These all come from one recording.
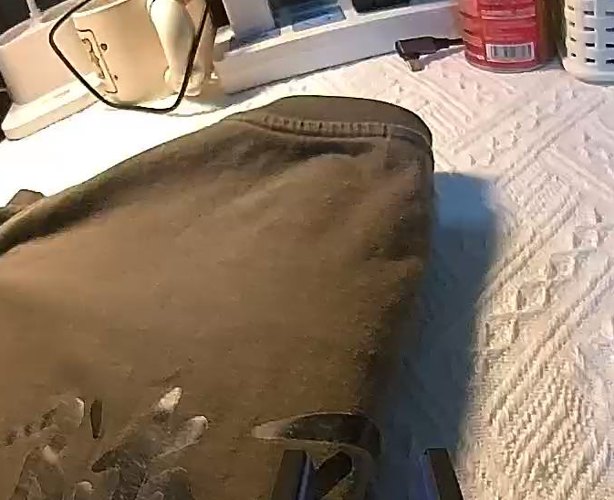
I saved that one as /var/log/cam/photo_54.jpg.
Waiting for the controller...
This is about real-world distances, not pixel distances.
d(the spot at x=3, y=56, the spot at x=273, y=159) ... 34.3 cm
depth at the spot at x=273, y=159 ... 22.0 cm
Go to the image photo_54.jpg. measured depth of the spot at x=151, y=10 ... 32.2 cm
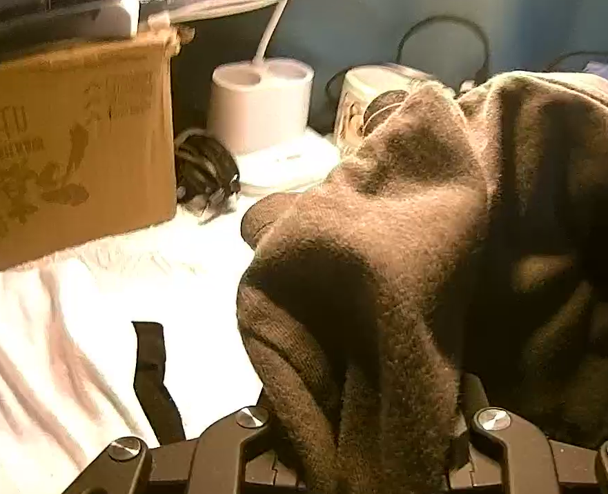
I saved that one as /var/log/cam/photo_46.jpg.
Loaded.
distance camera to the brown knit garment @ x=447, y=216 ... 8.0 cm
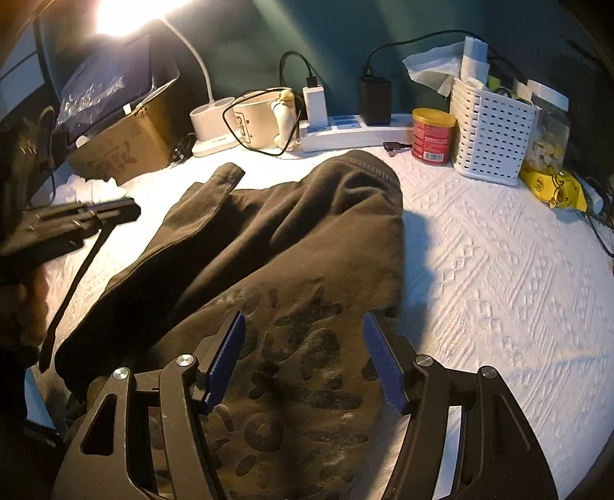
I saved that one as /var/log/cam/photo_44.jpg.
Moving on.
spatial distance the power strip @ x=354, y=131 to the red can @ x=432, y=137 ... 10.7 cm
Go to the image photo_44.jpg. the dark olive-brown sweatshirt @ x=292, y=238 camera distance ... 18.2 cm
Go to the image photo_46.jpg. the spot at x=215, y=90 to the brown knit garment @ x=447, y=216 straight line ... 27.7 cm
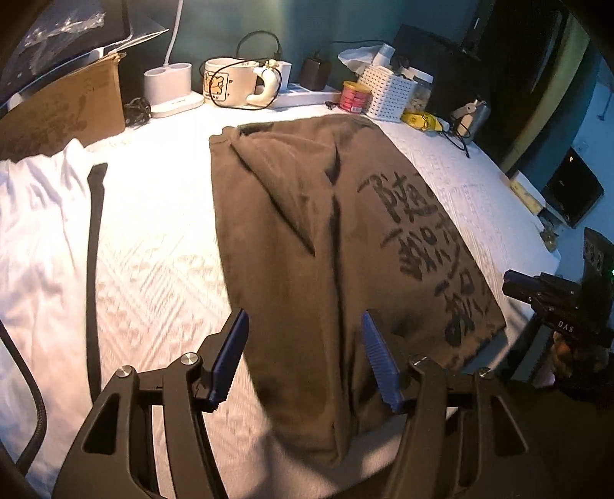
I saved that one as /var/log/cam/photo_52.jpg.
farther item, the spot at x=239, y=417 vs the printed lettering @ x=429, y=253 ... the printed lettering @ x=429, y=253
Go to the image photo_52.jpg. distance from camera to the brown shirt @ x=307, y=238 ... 18.4 cm
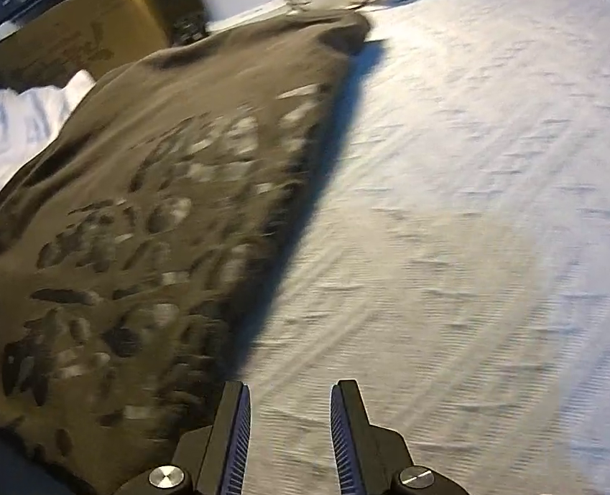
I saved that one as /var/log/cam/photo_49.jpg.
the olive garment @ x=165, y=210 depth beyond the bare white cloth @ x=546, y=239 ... 6.9 cm
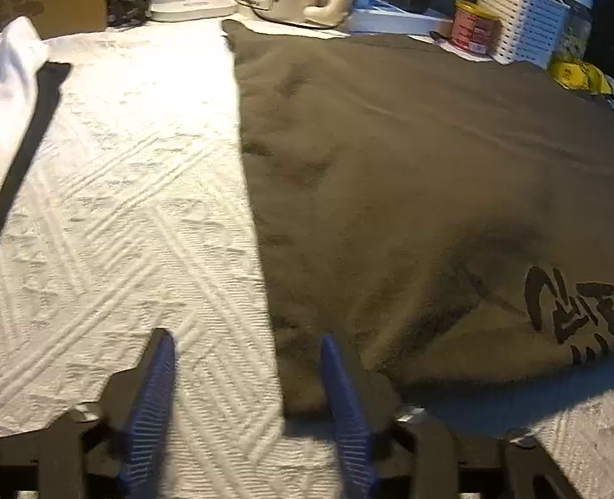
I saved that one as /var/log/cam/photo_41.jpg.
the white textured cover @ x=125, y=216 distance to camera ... 15.6 cm
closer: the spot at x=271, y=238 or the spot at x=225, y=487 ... the spot at x=225, y=487
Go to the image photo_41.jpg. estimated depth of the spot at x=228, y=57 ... 28.0 cm
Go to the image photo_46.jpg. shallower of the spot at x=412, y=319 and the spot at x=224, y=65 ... the spot at x=412, y=319
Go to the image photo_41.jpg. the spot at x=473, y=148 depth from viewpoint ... 22.9 cm
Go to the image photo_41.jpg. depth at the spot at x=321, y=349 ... 12.1 cm
